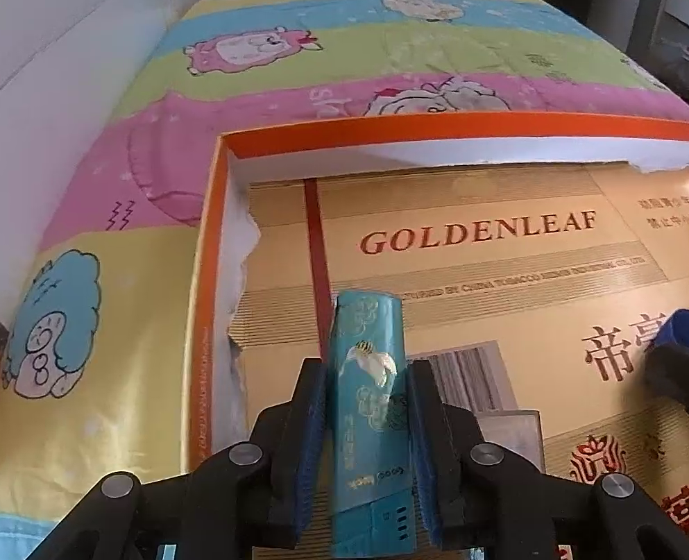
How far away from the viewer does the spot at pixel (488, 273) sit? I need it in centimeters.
16.0 centimeters.
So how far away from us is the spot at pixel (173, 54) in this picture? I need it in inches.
The spot at pixel (173, 54) sits about 13.2 inches away.
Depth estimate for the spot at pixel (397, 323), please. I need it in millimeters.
Around 132 millimeters.
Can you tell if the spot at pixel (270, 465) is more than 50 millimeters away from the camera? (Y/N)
Y.
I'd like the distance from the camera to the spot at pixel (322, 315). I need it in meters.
That's 0.151 meters.
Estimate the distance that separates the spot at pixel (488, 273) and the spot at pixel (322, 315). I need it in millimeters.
Looks like 66 millimeters.
